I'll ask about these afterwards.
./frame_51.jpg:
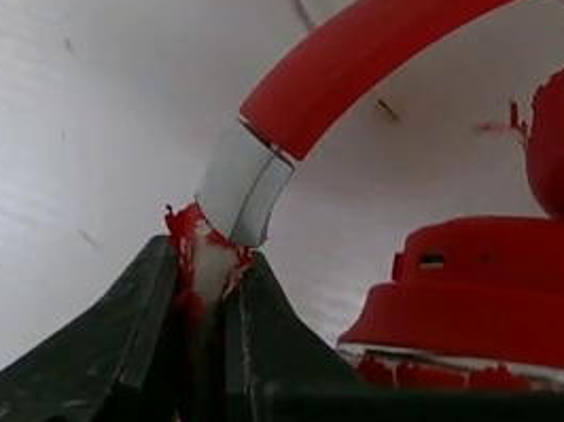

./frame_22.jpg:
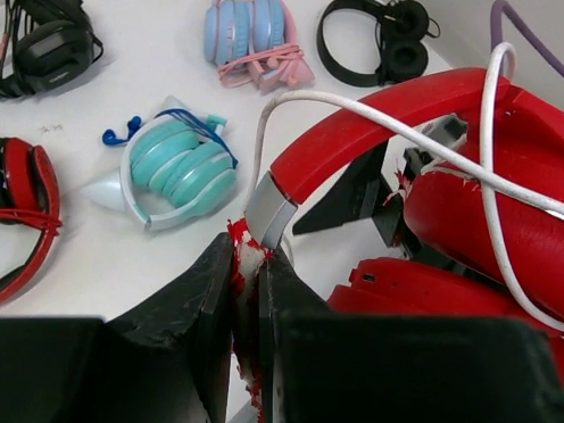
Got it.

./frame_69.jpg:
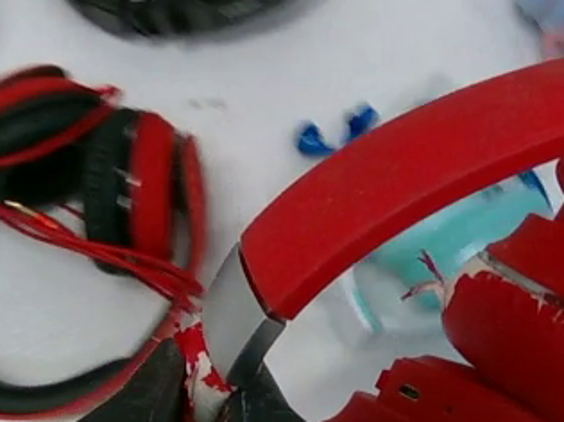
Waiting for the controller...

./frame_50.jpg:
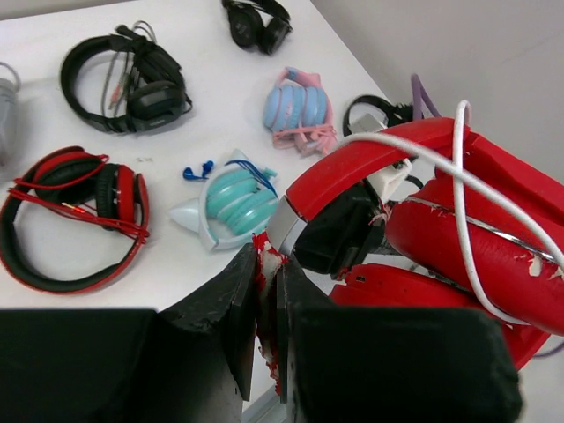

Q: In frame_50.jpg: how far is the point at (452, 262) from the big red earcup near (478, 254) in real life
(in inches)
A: 0.4 in
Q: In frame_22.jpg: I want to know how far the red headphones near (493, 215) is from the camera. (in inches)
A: 4.8 in
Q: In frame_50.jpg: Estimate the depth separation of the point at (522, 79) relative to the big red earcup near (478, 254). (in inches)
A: 19.2 in
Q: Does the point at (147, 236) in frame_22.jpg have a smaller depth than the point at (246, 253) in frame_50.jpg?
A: no
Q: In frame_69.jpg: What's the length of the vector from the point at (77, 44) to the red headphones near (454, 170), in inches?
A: 15.6 in
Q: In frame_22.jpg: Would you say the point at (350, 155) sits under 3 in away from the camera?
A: no
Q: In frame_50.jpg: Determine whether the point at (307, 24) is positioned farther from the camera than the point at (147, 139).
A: yes
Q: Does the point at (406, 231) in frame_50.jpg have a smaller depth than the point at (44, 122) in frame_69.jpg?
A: yes
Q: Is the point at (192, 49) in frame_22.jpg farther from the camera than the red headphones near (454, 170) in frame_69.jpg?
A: yes
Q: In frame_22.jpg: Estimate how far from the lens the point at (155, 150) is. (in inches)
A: 18.2 in
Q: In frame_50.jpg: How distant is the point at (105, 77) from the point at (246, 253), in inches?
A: 22.3 in
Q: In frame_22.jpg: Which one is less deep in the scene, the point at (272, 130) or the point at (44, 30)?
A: the point at (44, 30)
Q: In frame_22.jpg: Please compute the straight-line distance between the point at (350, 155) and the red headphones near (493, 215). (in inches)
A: 1.8 in
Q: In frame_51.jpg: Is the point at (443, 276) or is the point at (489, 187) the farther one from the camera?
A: the point at (489, 187)
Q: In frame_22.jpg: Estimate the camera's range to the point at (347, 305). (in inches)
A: 5.7 in
